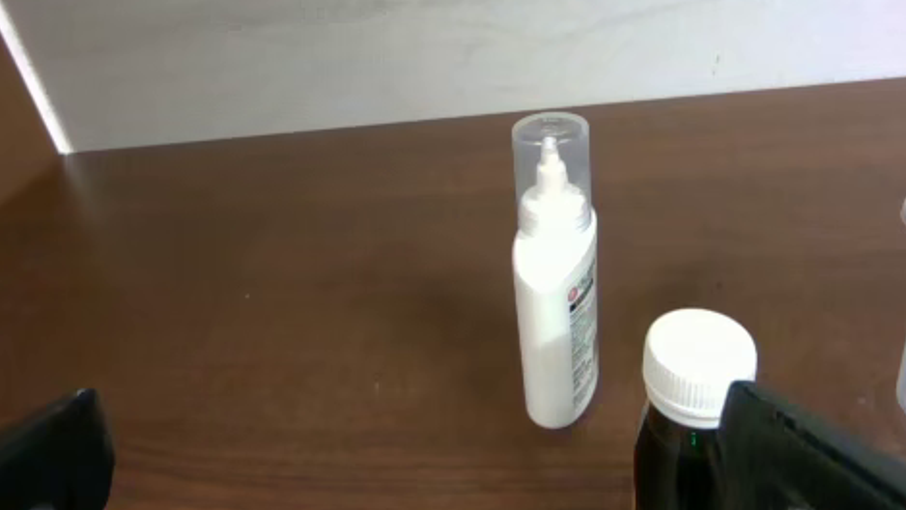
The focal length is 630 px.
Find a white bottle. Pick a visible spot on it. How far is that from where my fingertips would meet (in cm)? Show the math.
Where the fingertips would meet: pixel (411, 418), depth ≈ 9.5 cm
White bottle: pixel (557, 236), depth ≈ 24.5 cm
Ahead = object depth − fingertip depth = 24.5 − 9.5 = 15.0 cm
Right of the fingertips ≈ 5.5 cm
Down from the fingertips ≈ -1.8 cm
Total distance = √(ahead² + right² + down²) = √(15.0² + 5.5² + (-1.8)²) = 16.1 cm
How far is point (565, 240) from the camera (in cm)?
24.5
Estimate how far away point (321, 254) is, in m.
0.465
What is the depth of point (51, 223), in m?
0.591
